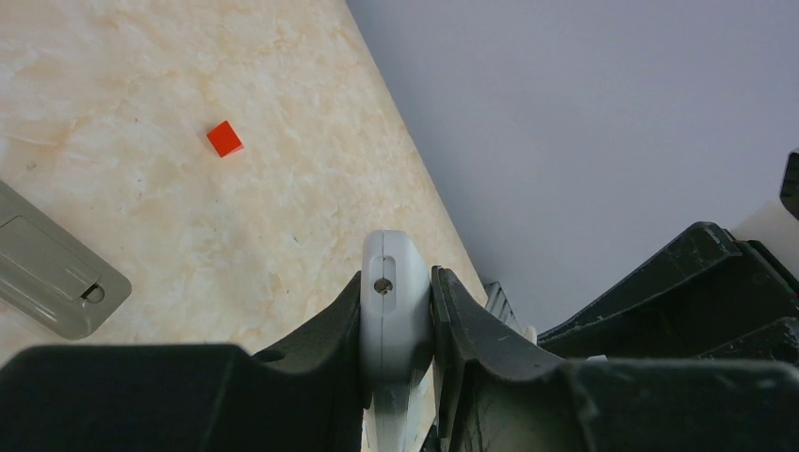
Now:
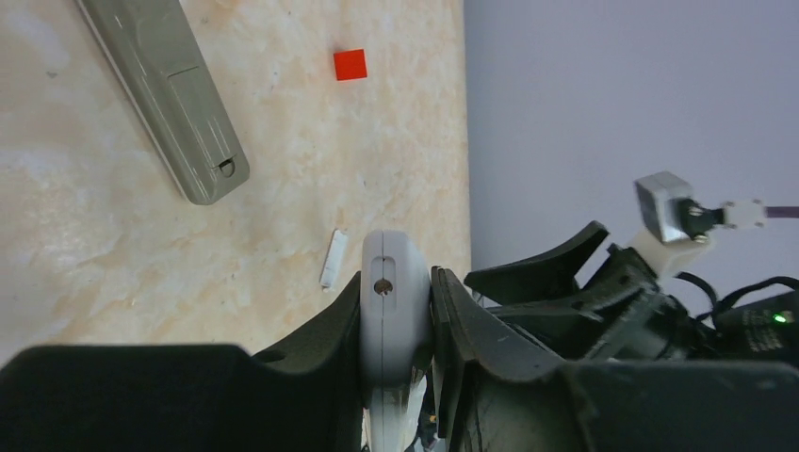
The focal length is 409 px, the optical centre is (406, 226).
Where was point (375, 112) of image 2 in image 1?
[282, 168]
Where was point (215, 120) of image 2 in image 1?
[61, 255]
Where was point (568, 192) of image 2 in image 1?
[535, 156]
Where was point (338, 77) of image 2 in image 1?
[221, 154]
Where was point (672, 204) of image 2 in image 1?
moved
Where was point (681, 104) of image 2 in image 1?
[603, 26]
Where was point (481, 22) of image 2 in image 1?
[383, 34]
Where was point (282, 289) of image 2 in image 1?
hidden
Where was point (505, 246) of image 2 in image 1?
[499, 232]
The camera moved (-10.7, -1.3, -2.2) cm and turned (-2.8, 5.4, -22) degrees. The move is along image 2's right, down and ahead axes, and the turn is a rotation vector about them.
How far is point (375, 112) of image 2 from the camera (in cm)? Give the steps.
Match in image 1: (282, 168)
Lens distortion: small
Without the rotation = (282, 168) rotated by (2.8, -5.4, 22) degrees = (274, 94)
Parallax in x = 274 − 375 = -101 px
Pixels from centre = 274 − 406 = -132 px
Depth = (focal length × move right − pixels from centre × move ahead) ÷ parallax = (409 × (-10.7) − (-132) × (-2.2)) ÷ (-101) = (-4376.3 − 290.4) ÷ (-101) = -4666.7 ÷ (-101) = 46.2 cm
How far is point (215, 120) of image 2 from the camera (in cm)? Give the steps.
Match in image 1: (61, 255)
Lens distortion: small
Without the rotation = (61, 255) rotated by (2.8, -5.4, 22) degrees = (8, 85)
Parallax in x = 8 − 215 = -207 px
Pixels from centre = 8 − 406 = -398 px
Depth = (focal length × move right − pixels from centre × move ahead) ÷ parallax = (409 × (-10.7) − (-398) × (-2.2)) ÷ (-207) = (-4376.3 − 875.6) ÷ (-207) = -5251.9 ÷ (-207) = 25.4 cm
